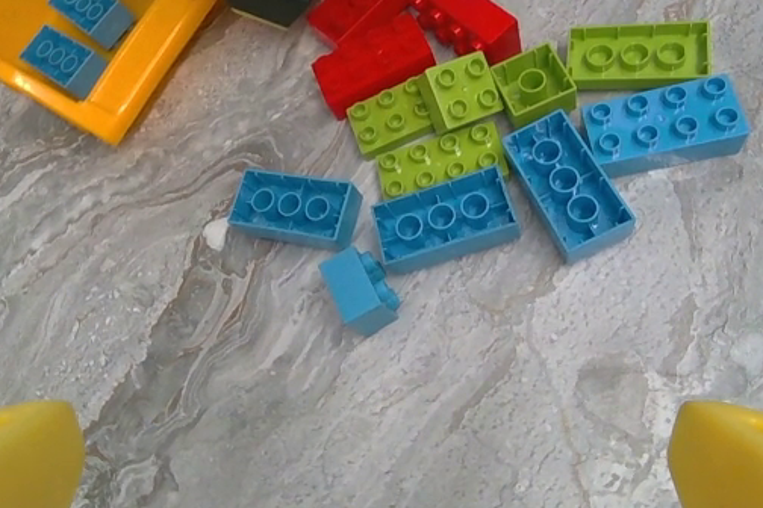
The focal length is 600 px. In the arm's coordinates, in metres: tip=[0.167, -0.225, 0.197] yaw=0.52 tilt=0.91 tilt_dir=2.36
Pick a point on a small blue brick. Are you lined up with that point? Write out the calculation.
Small blue brick: pixel (285, 207)
Spot straight below the gripper: (515, 462)
Offset right in the picture ≈ -0.102 m
Offset up in the picture ≈ 0.124 m
Picture right, in the arm's axes = (cos(yaw), sin(yaw)) = (cos(0.52), sin(0.52)) = (0.868, 0.497)
Picture up, in the arm's axes = (-sin(yaw), cos(yaw)) = (-0.497, 0.868)
Move = offset right × picture right + offset up × picture up = -0.102 × (0.868, 0.497) + 0.124 × (-0.497, 0.868) = (-0.150, 0.057) m
Goal = tip + move = (0.167, -0.225) + (-0.150, 0.057) = (0.017, -0.168) m
Length of the move = √((-0.150)² + 0.057²) = 0.160 m
Lined up (within 0.02 m)? 0.160 ≥ 0.02, so no
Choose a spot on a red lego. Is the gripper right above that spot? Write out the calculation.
Red lego: pixel (467, 21)
Spot straight below the gripper: (515, 462)
Offset right in the picture ≈ 0.002 m
Offset up in the picture ≈ 0.205 m
Picture right, in the arm's axes = (cos(yaw), sin(yaw)) = (cos(0.52), sin(0.52)) = (0.868, 0.497)
Picture up, in the arm's axes = (-sin(yaw), cos(yaw)) = (-0.497, 0.868)
Move = offset right × picture right + offset up × picture up = 0.002 × (0.868, 0.497) + 0.205 × (-0.497, 0.868) = (-0.100, 0.179) m
Goal = tip + move = (0.167, -0.225) + (-0.100, 0.179) = (0.067, -0.046) m
Length of the move = √((-0.100)² + 0.179²) = 0.205 m
Lined up (within 0.02 m)? 0.205 ≥ 0.02, so no
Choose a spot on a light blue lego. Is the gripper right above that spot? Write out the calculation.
Light blue lego: pixel (685, 121)
Spot straight below the gripper: (515, 462)
Offset right in the picture ≈ 0.090 m
Offset up in the picture ≈ 0.136 m
Picture right, in the arm's axes = (cos(yaw), sin(yaw)) = (cos(0.52), sin(0.52)) = (0.868, 0.497)
Picture up, in the arm's axes = (-sin(yaw), cos(yaw)) = (-0.497, 0.868)
Move = offset right × picture right + offset up × picture up = 0.090 × (0.868, 0.497) + 0.136 × (-0.497, 0.868) = (0.011, 0.163) m
Goal = tip + move = (0.167, -0.225) + (0.011, 0.163) = (0.178, -0.062) m
Length of the move = √(0.011² + 0.163²) = 0.163 m
Lined up (within 0.02 m)? 0.163 ≥ 0.02, so no
